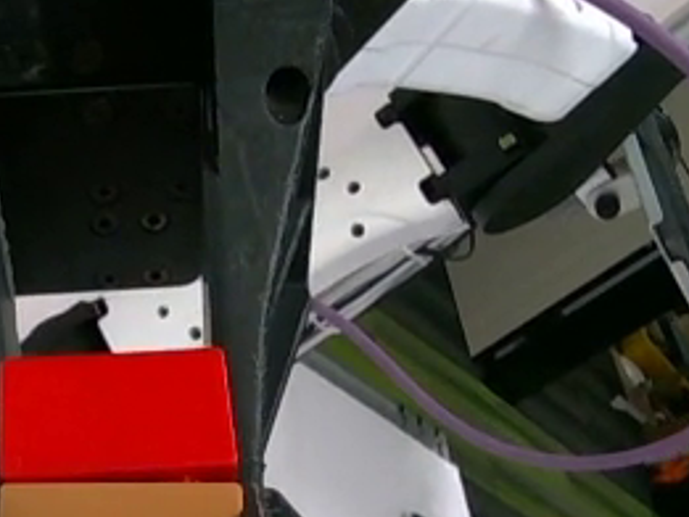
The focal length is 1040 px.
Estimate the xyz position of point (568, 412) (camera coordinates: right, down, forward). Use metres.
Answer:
(0.873, 0.620, 4.259)

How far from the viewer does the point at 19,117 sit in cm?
18.8

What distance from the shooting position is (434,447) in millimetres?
1145

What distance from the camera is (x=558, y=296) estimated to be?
382.1cm

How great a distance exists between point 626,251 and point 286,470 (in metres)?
3.01

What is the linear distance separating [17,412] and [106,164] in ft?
0.24

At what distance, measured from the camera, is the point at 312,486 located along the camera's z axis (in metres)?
0.91

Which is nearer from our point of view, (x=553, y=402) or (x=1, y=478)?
(x=1, y=478)

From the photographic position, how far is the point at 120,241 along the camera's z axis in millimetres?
209

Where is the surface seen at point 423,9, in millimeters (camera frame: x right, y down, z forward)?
(25, -82, 366)

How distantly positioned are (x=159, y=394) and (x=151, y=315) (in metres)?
0.42

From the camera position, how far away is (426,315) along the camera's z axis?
149.96 inches

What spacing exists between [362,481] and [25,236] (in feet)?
2.65

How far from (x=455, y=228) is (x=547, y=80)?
0.10 m

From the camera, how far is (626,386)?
182.09 inches

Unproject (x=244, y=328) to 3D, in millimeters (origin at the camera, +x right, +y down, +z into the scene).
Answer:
(-16, 11, 163)

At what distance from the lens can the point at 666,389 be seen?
4.57m

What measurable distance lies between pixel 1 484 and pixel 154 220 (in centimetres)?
8.7

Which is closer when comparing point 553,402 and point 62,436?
point 62,436

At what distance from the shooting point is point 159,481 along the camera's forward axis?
13.3cm
